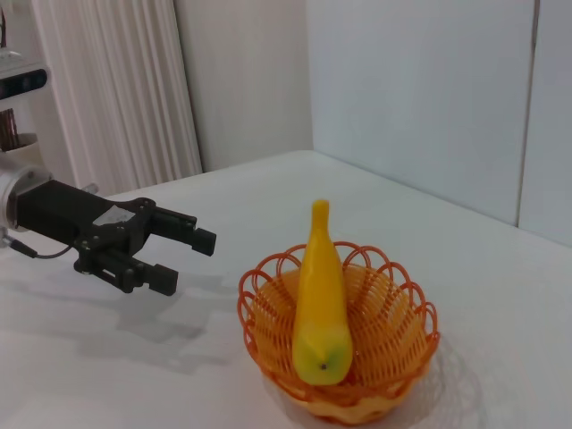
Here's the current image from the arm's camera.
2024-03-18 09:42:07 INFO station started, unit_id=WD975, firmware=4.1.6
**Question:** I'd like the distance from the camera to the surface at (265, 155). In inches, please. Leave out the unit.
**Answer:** 54.7

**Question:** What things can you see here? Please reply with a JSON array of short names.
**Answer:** ["robot gripper", "basket", "yellow fruit-like object", "table", "curtain", "wall"]

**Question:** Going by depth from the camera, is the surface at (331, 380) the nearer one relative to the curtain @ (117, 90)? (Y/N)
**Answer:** Y

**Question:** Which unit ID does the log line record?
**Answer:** The unit ID is WD975

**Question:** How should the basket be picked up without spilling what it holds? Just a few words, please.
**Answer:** Keep it level and lift gently

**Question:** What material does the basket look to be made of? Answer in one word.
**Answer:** Plastic

